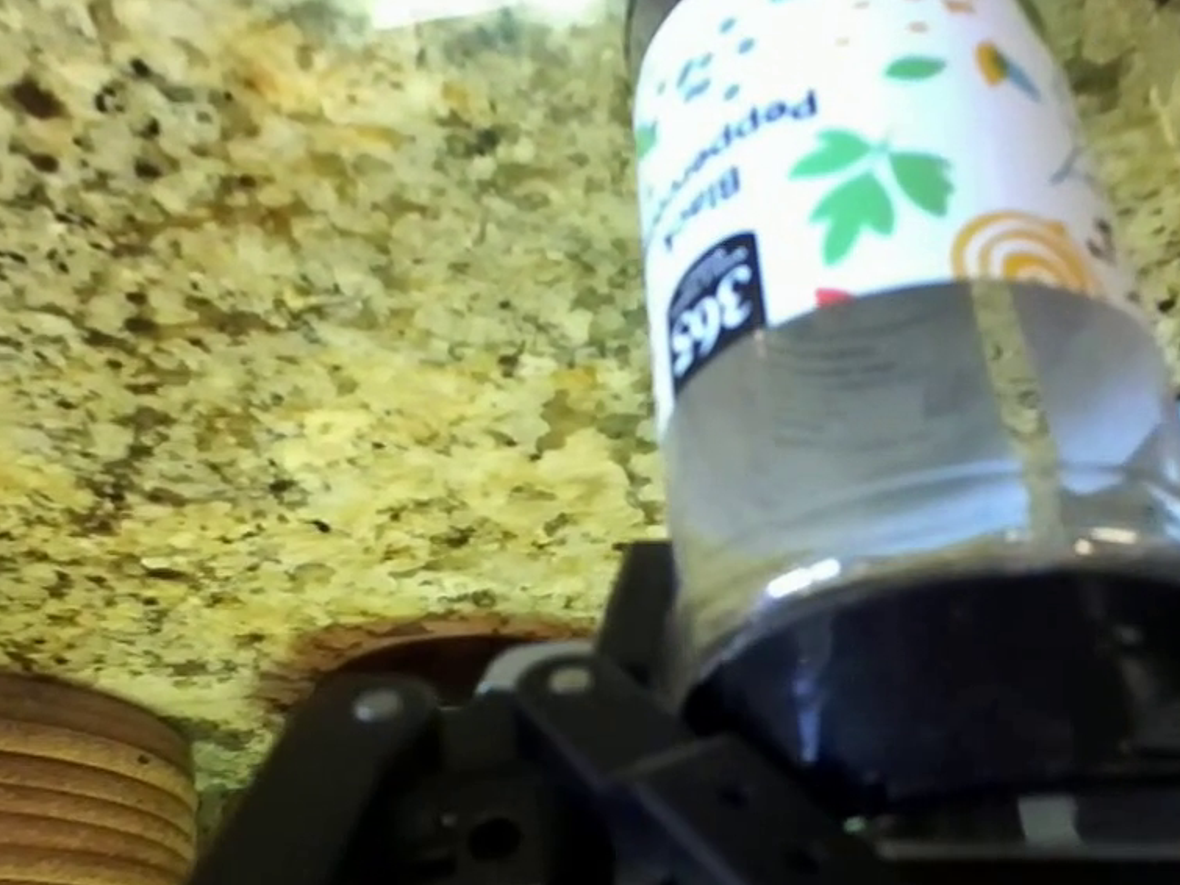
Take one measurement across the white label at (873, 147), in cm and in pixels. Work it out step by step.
True size ≈ 6.3 cm
Opposite edges: (640, 198), (1072, 104)
Apparent size = √((1072 - 640)² + (198 - 104)²) = 442 px
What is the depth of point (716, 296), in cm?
14.6
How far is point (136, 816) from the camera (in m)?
0.43
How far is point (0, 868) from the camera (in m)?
0.38
